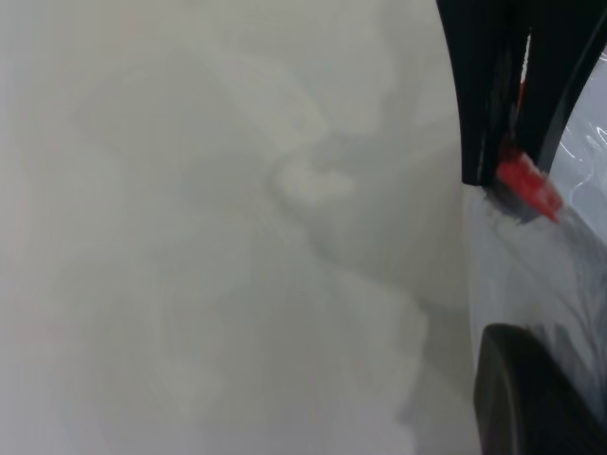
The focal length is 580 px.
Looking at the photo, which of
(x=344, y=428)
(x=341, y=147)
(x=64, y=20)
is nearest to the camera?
(x=344, y=428)

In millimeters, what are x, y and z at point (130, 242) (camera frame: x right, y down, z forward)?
(-100, 4, 324)

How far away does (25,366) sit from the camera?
0.980 feet

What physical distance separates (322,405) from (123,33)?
0.290 metres

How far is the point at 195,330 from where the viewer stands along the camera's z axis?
29.4 cm

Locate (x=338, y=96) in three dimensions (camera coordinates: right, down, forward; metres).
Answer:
(0.017, -0.084, 0.352)

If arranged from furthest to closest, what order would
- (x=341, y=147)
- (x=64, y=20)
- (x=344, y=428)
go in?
1. (x=64, y=20)
2. (x=341, y=147)
3. (x=344, y=428)

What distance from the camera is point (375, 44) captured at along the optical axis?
14.48 inches

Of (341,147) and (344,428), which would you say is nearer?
(344,428)

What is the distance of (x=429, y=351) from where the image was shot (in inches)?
10.68

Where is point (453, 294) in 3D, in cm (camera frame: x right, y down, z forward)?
(7.0, 2.9, 28.2)

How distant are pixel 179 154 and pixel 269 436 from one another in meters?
0.174

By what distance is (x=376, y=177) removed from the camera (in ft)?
1.055

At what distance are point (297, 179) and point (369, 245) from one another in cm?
5.9

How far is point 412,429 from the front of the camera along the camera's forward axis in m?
0.256

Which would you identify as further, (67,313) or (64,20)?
(64,20)

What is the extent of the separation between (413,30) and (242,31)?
0.112 meters

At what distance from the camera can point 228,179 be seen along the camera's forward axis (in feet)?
1.100

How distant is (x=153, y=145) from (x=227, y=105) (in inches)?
2.02

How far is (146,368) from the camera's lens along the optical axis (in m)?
0.289

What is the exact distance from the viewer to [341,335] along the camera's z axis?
0.282 m

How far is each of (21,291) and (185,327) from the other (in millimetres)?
98

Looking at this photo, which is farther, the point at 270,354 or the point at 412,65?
the point at 412,65
